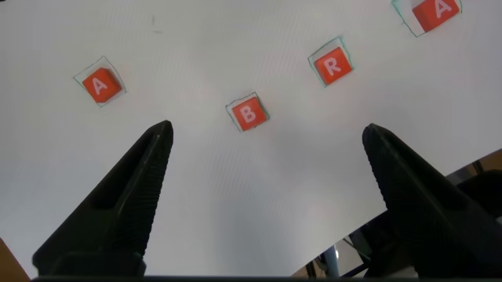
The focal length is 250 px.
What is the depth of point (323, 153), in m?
0.30
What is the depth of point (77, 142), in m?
0.32
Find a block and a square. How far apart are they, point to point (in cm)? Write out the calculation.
Block: pixel (102, 84), depth ~ 29.0 cm
Square: pixel (248, 113), depth ~ 28.5 cm
Offset in the image plane ~ 17.2 cm
Depth offset = 29.0 - 28.5 = 0.5 cm
Straight-line distance = sqrt(offset in the image plane**2 + depth offset**2) = sqrt(17.2**2 + 0.5**2) = 17.2 cm
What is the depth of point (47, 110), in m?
0.32
